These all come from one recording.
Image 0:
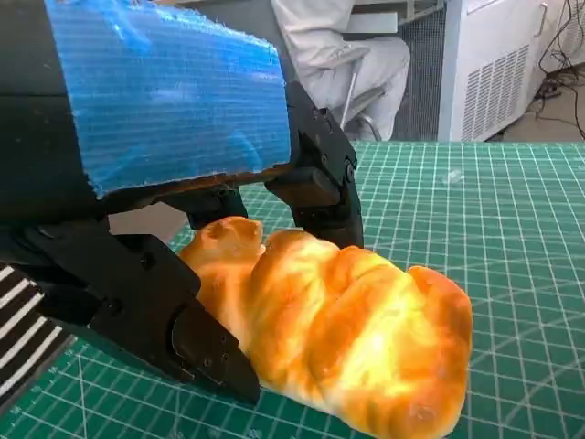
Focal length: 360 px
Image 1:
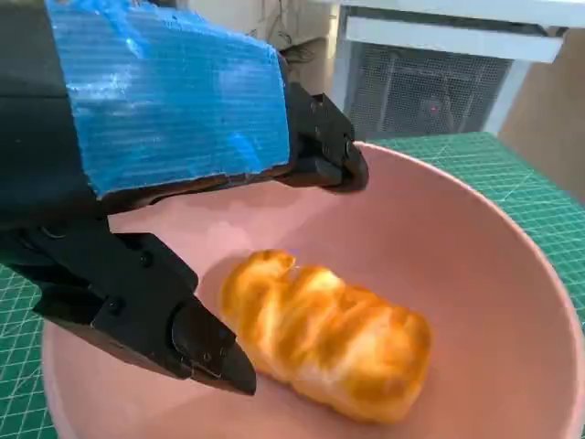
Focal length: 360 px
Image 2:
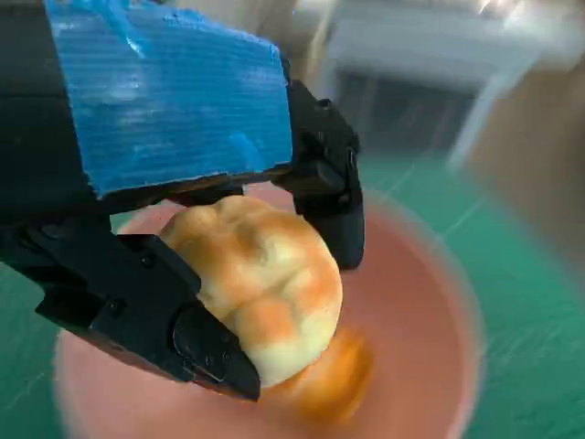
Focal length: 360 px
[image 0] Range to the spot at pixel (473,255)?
~19.9 cm

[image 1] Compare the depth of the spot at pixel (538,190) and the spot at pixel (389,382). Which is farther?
the spot at pixel (538,190)

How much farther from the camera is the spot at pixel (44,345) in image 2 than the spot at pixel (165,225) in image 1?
6.2 cm

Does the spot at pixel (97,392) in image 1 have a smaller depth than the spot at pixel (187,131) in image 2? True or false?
false

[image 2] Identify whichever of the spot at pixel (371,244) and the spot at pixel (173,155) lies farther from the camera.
the spot at pixel (371,244)

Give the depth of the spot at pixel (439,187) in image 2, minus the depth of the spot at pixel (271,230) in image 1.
23.7 cm

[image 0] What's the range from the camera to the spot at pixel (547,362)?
~14.4 cm

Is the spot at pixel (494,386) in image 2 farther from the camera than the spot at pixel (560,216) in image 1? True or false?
false

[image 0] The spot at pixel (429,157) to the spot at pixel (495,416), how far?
~21.4 cm

